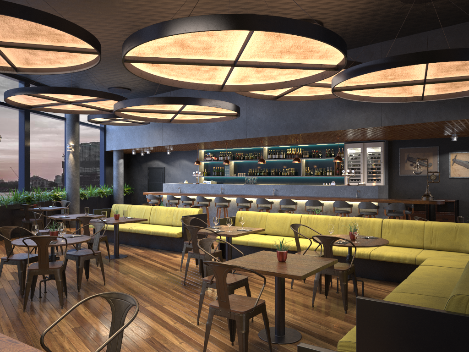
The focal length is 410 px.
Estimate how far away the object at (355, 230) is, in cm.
580.7
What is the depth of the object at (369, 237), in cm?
573.1
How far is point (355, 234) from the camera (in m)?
5.304
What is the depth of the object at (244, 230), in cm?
654.8
